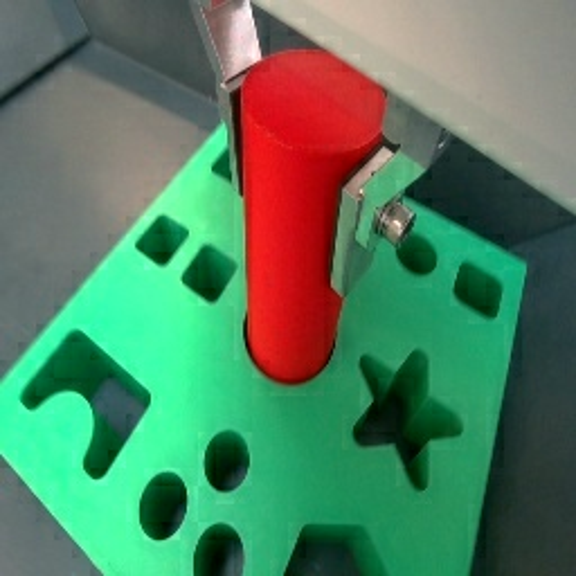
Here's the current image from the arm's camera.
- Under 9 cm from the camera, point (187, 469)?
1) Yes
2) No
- 2)
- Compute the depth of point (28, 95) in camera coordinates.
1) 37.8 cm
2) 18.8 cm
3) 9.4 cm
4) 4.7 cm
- 1)
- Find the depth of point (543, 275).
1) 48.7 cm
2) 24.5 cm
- 2)
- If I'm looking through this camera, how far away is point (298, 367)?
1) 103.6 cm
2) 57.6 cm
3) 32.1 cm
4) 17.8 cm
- 4)
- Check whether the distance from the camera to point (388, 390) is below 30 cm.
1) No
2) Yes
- 2)
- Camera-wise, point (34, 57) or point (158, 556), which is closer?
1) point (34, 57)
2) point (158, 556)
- 2)
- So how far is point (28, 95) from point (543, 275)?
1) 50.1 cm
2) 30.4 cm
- 1)
